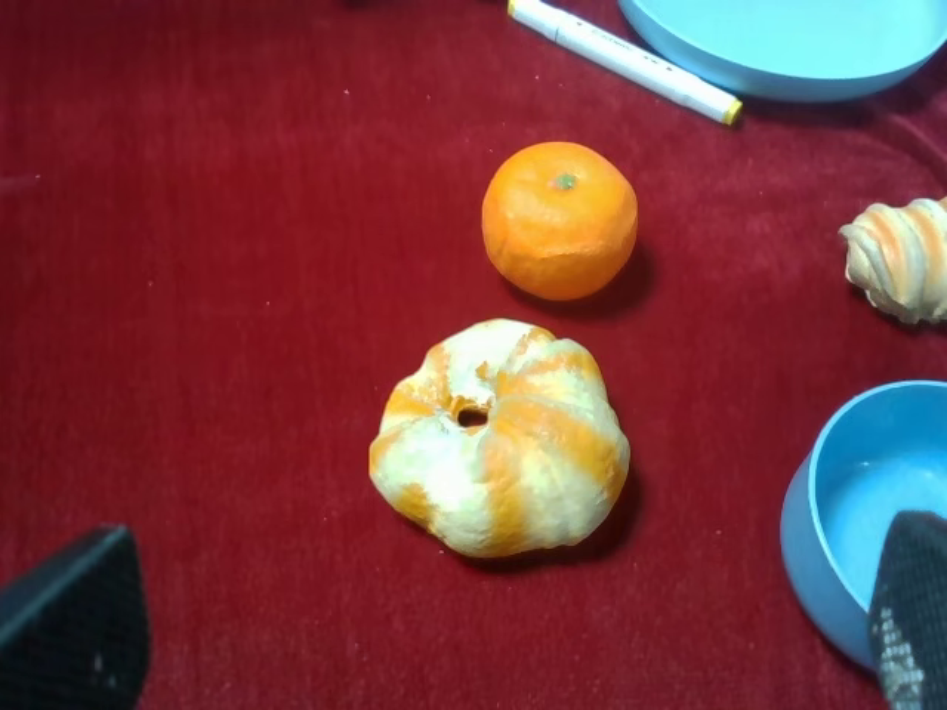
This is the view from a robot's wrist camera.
The mandarin — how wide is it in reality? A rough figure will do. -> Approx. 7 centimetres
I'd like to know the width of the bread roll. A rough figure will do. -> Approx. 11 centimetres
how far apart the bread roll at (502, 438) and the mandarin at (561, 221)
A rough figure will do. -> Approx. 11 centimetres
